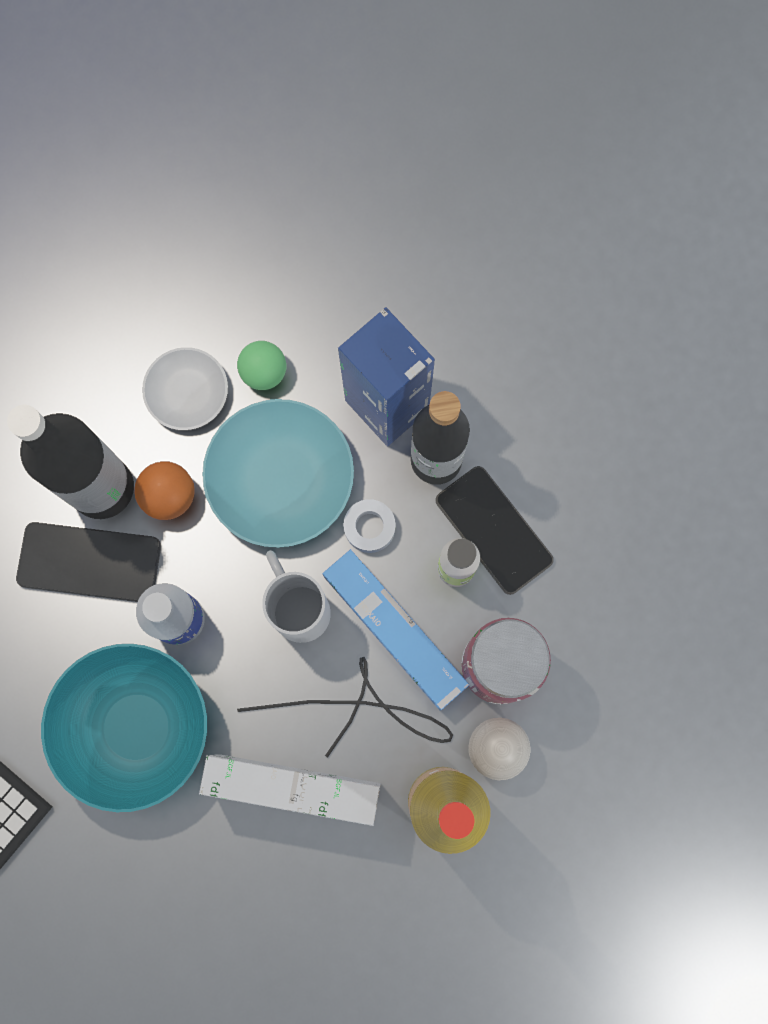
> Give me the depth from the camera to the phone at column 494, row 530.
1.38 m
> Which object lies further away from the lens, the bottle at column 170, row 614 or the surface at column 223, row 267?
the surface at column 223, row 267
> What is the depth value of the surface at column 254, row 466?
1.40 m
